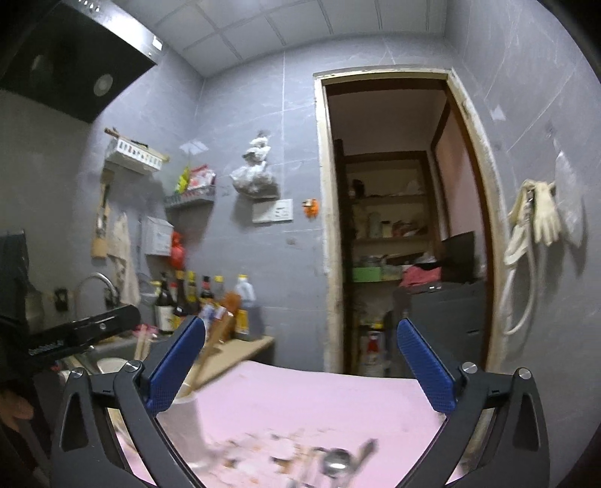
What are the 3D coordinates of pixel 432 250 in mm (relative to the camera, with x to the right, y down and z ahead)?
(1224, -1, 1849)

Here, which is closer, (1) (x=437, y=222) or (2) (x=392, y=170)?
(1) (x=437, y=222)

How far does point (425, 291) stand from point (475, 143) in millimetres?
802

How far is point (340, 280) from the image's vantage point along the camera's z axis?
893 mm

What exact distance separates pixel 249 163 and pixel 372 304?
5.377 ft

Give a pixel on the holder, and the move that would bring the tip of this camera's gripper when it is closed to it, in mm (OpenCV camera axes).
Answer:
(184, 413), offset (-127, 145, 57)

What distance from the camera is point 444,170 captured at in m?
1.571

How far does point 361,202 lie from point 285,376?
75.35 inches

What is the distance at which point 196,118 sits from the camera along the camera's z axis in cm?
115.3

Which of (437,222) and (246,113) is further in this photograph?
(437,222)

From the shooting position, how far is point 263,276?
3.026 ft

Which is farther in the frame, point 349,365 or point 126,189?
point 349,365

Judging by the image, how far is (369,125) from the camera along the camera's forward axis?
6.307ft

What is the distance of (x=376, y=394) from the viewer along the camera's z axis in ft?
1.286

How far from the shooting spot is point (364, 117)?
1.824 m

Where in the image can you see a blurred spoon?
(334, 464)

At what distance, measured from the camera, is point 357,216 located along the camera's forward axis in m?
2.148

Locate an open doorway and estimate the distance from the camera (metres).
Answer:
[398,233], 2.002 metres

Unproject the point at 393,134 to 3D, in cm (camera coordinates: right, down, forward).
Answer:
(93.9, -115.0, 194.4)

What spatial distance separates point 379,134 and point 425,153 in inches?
19.40
